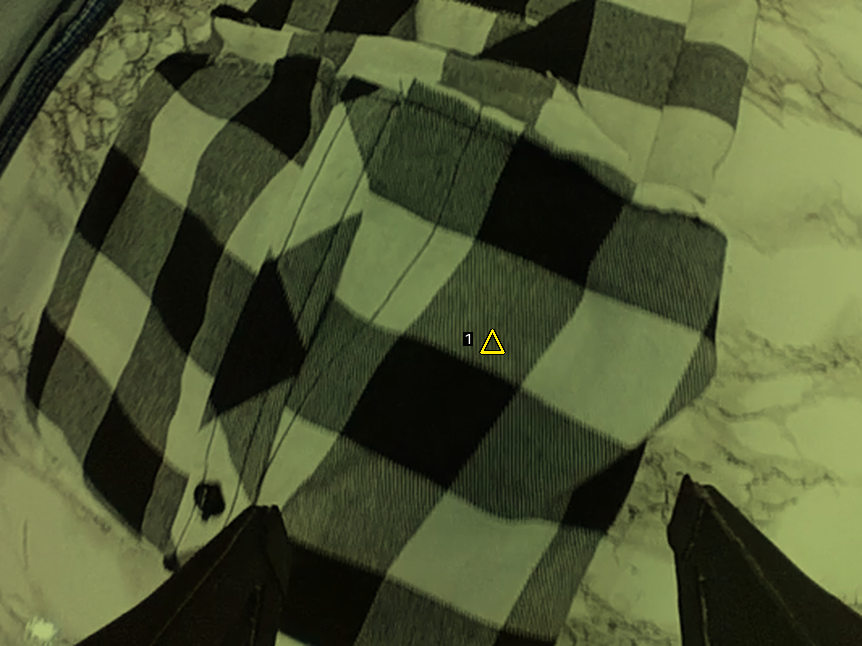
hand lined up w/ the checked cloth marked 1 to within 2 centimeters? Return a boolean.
true
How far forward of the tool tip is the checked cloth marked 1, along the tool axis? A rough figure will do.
7 centimeters more.
